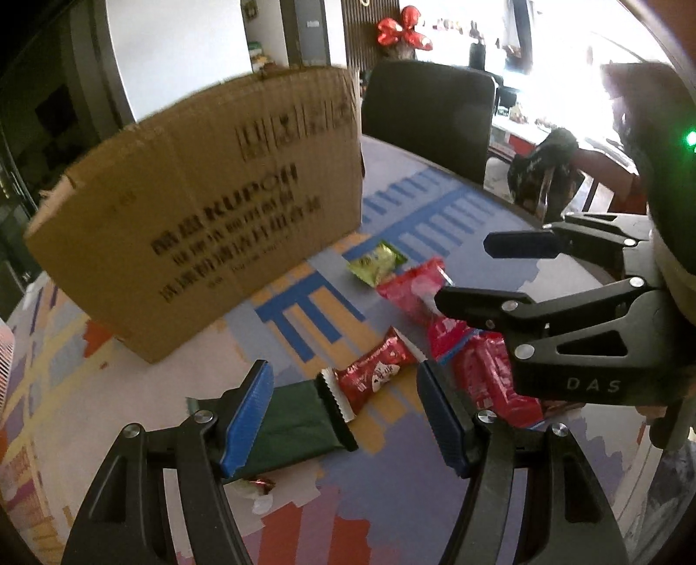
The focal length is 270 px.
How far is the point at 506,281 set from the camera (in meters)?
0.200

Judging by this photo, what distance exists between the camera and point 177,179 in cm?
10.8

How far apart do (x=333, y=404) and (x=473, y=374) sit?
8.6cm

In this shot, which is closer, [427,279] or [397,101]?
[427,279]

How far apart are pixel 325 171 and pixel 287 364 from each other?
0.446ft

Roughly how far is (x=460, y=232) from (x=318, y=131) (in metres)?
0.164

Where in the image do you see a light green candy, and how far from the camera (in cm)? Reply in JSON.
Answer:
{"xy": [376, 260], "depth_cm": 20.4}

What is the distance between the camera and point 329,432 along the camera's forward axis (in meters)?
0.131

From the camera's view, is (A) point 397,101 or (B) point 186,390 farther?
(A) point 397,101

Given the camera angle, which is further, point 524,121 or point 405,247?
point 524,121

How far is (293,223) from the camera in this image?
187mm

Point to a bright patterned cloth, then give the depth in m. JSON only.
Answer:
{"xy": [131, 391], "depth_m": 0.161}

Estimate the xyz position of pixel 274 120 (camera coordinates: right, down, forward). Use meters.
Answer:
(-0.039, -0.098, 0.122)

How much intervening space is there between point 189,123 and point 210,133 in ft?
0.044

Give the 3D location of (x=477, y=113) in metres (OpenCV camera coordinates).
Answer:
(0.311, -0.427, 0.461)

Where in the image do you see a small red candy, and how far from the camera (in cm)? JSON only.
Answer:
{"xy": [373, 373], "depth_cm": 14.7}

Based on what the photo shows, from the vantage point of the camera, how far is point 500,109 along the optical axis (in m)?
2.526

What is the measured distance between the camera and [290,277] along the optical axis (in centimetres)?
21.8

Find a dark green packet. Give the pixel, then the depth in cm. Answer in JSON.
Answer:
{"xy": [300, 417], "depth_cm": 13.2}

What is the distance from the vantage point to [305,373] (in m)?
0.169

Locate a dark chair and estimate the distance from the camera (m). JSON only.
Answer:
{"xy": [426, 112], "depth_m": 0.540}

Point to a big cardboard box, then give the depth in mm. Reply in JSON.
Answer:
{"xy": [195, 209], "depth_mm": 127}

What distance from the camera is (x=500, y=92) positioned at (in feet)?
7.396
